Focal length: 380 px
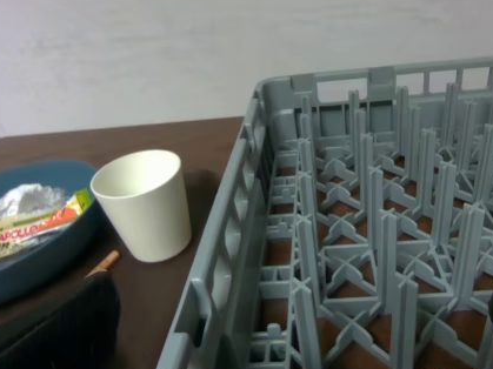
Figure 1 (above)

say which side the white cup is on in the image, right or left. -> left
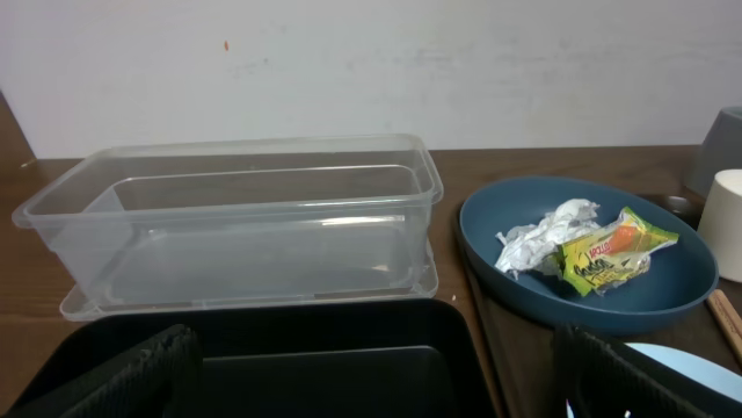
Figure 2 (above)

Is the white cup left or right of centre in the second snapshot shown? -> right
